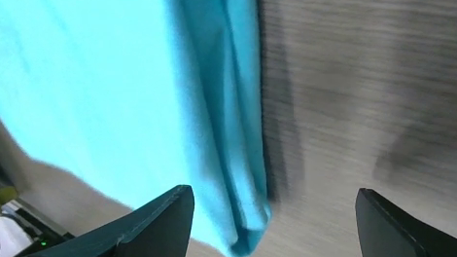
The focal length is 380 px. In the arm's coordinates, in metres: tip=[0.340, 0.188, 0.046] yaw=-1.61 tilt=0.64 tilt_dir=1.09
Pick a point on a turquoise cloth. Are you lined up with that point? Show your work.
Turquoise cloth: at (113, 32)
Where the gripper would land, going straight down: (312, 155)
Error right in the picture ≈ -0.081 m
Error up in the picture ≈ 0.049 m
Picture right, in the arm's axes = (cos(yaw), sin(yaw)) = (cos(-1.61), sin(-1.61)) = (-0.039, -0.999)
Picture up, in the arm's axes = (-sin(yaw), cos(yaw)) = (0.999, -0.039)
Move = error right · picture right + error up · picture up = -0.081 · (-0.039, -0.999) + 0.049 · (0.999, -0.039) = (0.052, 0.079) m
Goal = tip + move = (0.340, 0.188) + (0.052, 0.079) = (0.392, 0.267) m
Distance to move = √(0.052² + 0.079²) = 0.095 m
Lined up (within 0.02 m)? 0.095 ≥ 0.02, so no
